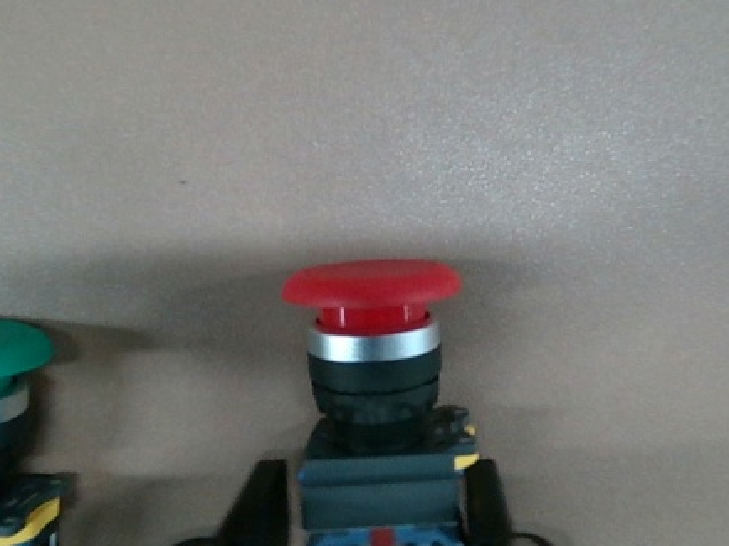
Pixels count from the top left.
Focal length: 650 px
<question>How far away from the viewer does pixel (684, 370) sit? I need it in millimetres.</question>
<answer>159 mm.</answer>
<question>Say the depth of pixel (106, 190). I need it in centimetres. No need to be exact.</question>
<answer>16 cm.</answer>
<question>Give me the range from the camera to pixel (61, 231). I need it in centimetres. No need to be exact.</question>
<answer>17 cm.</answer>
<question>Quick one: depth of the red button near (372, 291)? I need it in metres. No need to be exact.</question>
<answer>0.14 m.</answer>
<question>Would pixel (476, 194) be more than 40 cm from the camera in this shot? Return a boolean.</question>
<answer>False</answer>
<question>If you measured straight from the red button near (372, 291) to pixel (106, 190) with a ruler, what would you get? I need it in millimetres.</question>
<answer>72 mm.</answer>
